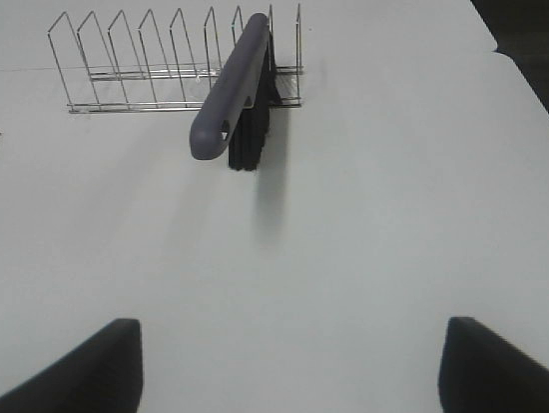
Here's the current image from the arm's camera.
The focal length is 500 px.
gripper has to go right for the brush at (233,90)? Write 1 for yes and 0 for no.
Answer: 0
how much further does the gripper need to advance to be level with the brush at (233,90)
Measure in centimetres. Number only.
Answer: 36.2
